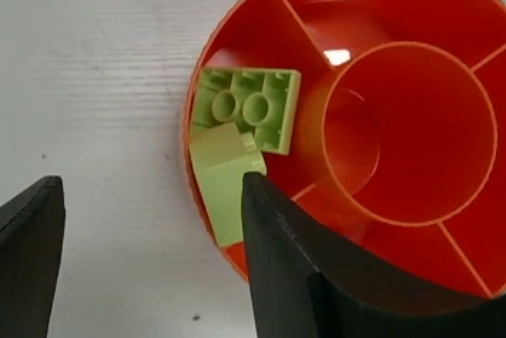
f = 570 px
Would the fingertips end up short of the orange divided bowl at [428, 156] if the gripper moved forward exactly 7.3 cm? No.
Is the pale green lego at [224, 153] out of reach for the gripper fingertips if they can only go 10 cm in a straight line? No.
right or left: gripper position relative to the orange divided bowl at [428, 156] in the photo? Left.
